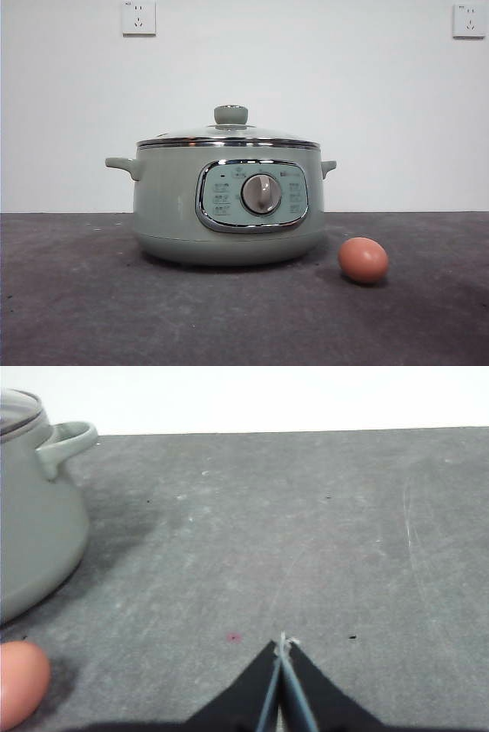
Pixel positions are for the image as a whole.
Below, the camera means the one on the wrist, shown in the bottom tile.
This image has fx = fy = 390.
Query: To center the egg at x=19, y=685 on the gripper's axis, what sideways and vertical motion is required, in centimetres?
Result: 15.2 cm to the left, 6.9 cm down
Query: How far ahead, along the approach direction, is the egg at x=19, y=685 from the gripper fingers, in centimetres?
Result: about 7.2 cm
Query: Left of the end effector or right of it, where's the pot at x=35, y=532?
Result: left
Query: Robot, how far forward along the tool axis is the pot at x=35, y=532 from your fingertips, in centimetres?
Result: about 16.6 cm
